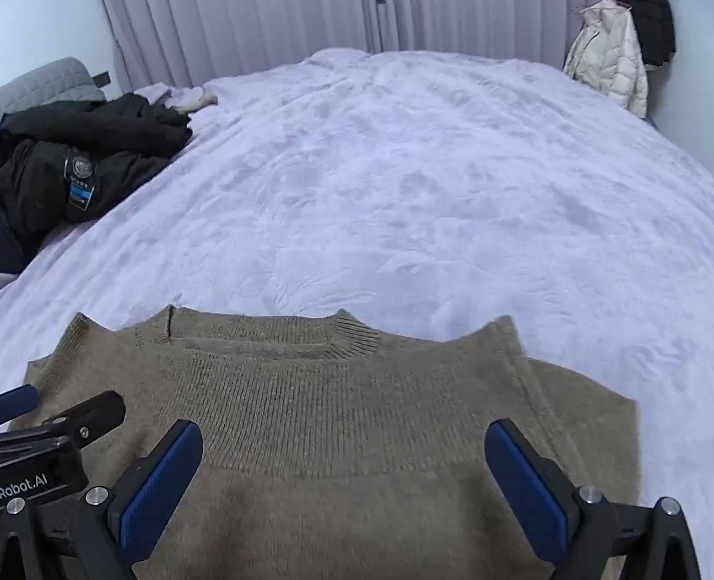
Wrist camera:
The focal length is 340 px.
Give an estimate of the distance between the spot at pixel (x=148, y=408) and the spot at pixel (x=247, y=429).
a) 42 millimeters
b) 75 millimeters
b
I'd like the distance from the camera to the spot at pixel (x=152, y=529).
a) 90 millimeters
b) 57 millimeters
b
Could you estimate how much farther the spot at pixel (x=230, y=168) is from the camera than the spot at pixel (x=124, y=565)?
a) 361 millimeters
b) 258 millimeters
a
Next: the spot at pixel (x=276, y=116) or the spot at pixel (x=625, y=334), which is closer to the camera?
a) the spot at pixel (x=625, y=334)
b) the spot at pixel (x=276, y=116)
a
